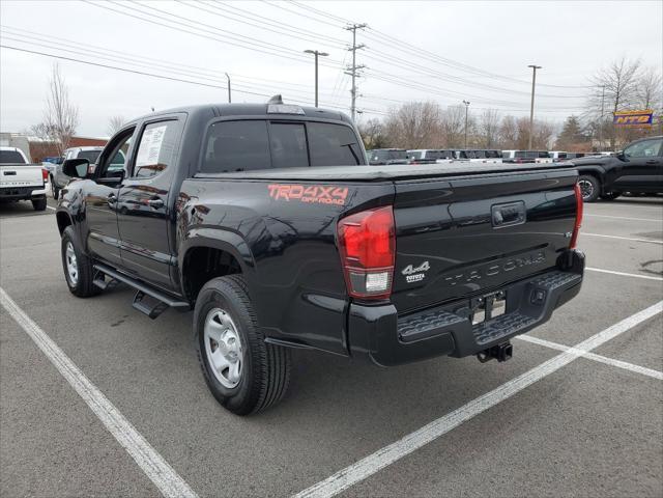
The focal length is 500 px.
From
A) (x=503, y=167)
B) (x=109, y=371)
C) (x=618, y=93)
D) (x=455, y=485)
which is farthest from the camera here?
(x=618, y=93)

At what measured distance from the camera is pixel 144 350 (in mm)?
4238

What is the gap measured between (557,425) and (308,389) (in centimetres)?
161

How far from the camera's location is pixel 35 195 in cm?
1463

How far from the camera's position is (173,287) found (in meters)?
3.78

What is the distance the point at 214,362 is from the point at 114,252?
2.01 m

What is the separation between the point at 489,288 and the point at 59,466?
8.34ft

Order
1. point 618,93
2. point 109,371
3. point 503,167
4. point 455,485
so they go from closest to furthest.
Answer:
1. point 455,485
2. point 503,167
3. point 109,371
4. point 618,93

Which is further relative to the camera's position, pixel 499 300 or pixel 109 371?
pixel 109 371

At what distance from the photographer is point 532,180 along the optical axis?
2.97 m

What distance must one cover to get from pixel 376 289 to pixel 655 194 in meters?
15.7

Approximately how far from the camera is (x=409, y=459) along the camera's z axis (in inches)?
105

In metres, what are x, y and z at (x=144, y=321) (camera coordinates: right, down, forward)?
(-1.88, 0.72, 4.99)

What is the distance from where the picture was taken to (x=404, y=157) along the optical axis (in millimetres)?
26719

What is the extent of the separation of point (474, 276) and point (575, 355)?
1794mm

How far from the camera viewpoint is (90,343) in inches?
173

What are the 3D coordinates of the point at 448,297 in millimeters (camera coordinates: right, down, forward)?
(623, 258, 2656)

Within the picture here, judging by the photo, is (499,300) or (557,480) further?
(499,300)

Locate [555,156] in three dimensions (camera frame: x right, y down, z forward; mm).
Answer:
(11772, -4866, 26062)

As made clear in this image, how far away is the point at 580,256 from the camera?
11.3ft

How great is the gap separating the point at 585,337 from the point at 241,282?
310 cm

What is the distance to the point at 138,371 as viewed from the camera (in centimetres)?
381
